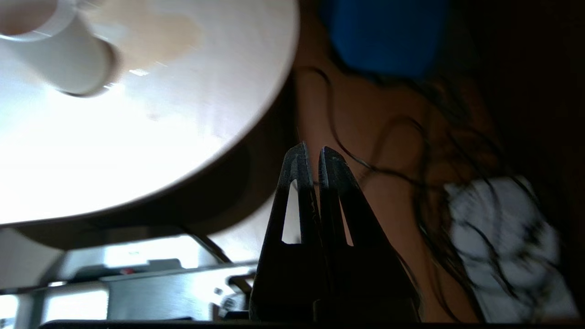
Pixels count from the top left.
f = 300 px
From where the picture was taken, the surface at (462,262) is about 60.2 cm away.
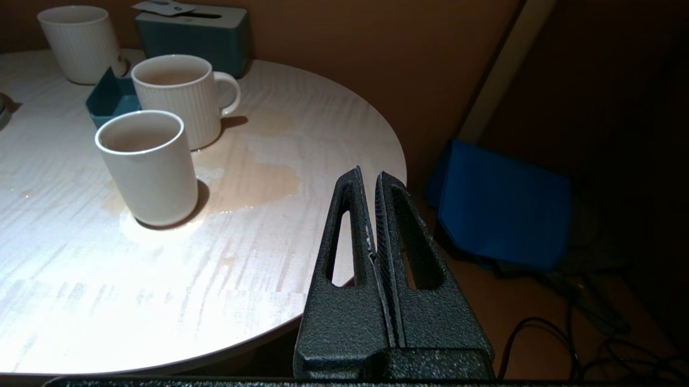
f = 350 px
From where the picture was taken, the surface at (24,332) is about 26.9 cm away.
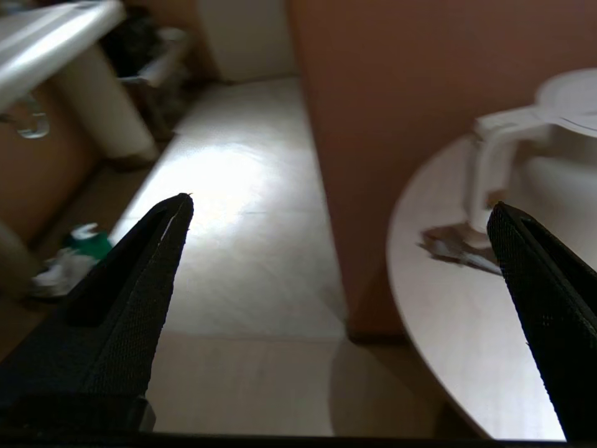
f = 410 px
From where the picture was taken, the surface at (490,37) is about 59.2 cm away.
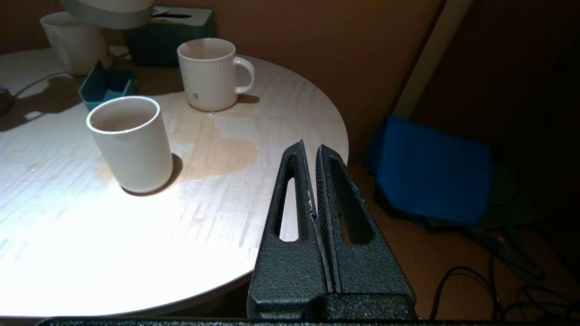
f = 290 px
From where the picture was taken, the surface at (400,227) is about 70.5 cm away.
